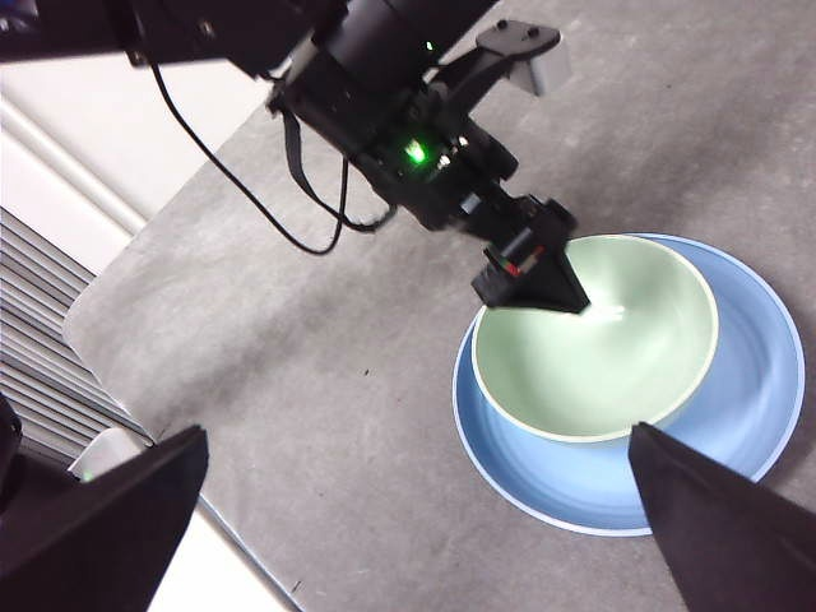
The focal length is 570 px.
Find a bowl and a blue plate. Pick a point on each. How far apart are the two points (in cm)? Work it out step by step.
Bowl: at (588, 375), depth ≈ 36.6 cm
Blue plate: at (576, 487), depth ≈ 33.2 cm
Difference across the image ≈ 6.3 cm
Depth difference = 36.6 - 33.2 = 3.4 cm
Total distance = √(difference across the image² + depth difference²) = √(6.3² + 3.4²) = 7.2 cm
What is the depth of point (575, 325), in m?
0.385
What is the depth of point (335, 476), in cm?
41.7
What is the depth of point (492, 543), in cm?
34.4
